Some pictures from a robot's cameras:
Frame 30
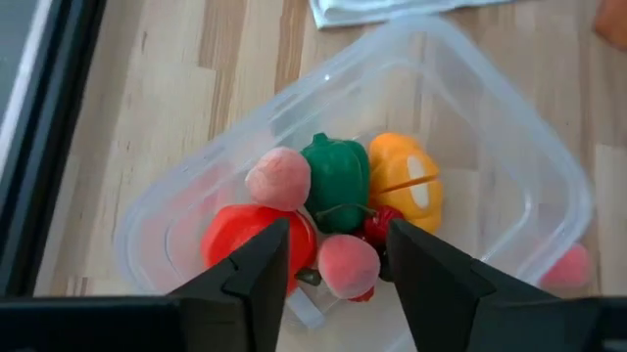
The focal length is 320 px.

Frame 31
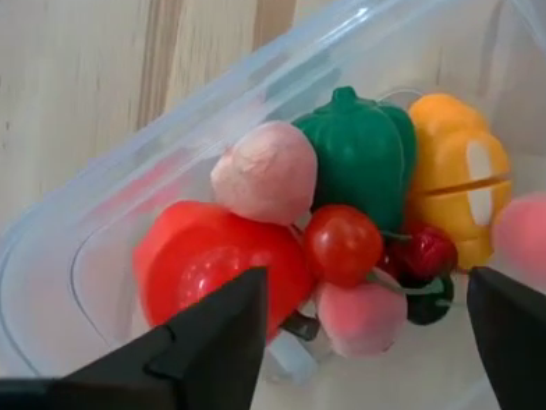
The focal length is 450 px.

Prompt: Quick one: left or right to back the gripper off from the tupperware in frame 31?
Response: Left.

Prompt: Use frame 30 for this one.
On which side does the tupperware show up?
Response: Right.

